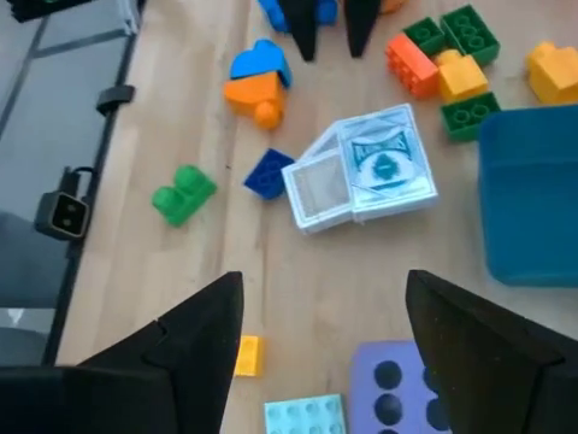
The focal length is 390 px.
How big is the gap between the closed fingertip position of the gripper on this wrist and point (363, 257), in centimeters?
24.5

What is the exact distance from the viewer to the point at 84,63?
2056 millimetres

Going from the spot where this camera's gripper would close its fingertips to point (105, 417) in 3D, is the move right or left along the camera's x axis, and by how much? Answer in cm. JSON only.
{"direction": "left", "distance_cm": 2.9}

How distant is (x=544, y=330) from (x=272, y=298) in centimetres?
30.1

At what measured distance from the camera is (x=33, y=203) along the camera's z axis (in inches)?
69.02

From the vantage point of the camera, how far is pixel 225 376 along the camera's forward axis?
8.6 centimetres

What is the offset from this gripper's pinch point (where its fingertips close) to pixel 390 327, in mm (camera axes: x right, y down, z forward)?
(74, 71, 209)

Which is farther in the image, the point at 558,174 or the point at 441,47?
the point at 441,47

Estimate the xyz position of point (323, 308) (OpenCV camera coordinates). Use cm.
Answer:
(3.0, 8.0, 34.1)

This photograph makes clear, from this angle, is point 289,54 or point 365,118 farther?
point 289,54

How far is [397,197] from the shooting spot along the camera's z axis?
30.1cm

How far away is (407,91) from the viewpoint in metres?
0.401

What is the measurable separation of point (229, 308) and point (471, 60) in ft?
1.194

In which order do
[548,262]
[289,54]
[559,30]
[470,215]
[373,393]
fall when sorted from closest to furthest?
1. [373,393]
2. [548,262]
3. [470,215]
4. [559,30]
5. [289,54]

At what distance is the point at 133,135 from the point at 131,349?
48.9cm

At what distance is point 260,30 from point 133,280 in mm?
348

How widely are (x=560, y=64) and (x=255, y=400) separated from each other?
38.5cm

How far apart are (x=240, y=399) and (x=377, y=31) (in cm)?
41.1

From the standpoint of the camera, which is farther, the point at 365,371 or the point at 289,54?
the point at 289,54

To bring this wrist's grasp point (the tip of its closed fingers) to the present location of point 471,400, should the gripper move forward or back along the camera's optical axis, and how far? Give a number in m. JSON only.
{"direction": "back", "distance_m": 0.034}

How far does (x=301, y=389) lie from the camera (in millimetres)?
319

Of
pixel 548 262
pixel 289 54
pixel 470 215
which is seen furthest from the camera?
pixel 289 54

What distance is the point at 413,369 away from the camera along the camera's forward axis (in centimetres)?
23.1

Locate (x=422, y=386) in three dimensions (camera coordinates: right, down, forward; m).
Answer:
(0.078, 0.099, 0.226)

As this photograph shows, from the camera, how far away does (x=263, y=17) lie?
512mm

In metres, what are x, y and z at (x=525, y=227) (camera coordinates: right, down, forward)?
(0.193, 0.008, 0.317)

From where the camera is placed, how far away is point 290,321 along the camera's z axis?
34.4cm
